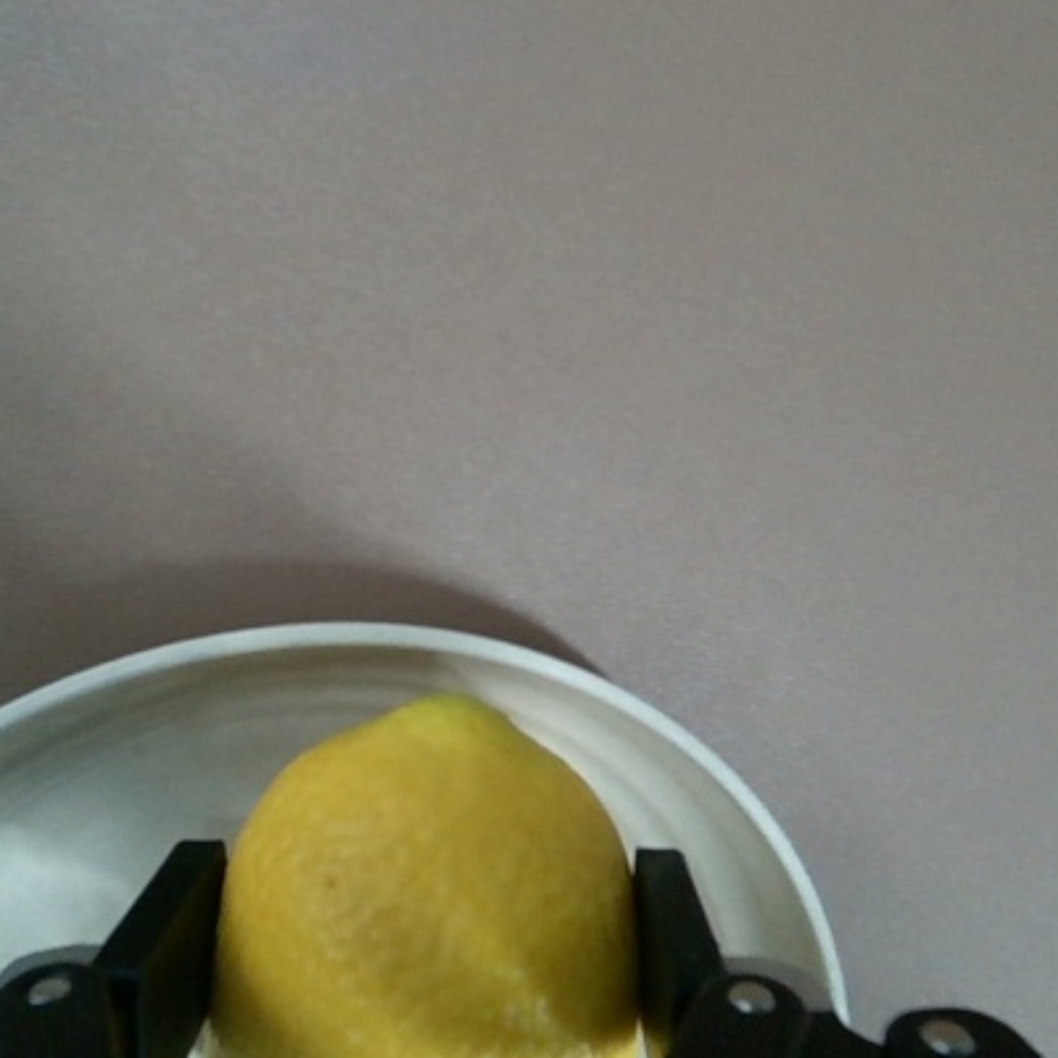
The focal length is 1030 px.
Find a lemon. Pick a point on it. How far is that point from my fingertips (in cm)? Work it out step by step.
Where the fingertips would meet: pixel (429, 923), depth ≈ 16.4 cm
Lemon: pixel (428, 953), depth ≈ 12.1 cm
Ahead = object depth - fingertip depth = 12.1 - 16.4 = -4.3 cm
Right of the fingertips ≈ 0.3 cm
Down from the fingertips ≈ -1.3 cm
Distance = √(ahead² + right² + down²) = √((-4.3)² + 0.3² + (-1.3)²) = 4.5 cm
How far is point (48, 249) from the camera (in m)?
0.154
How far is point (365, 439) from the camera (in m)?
0.172
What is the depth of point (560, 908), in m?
0.128
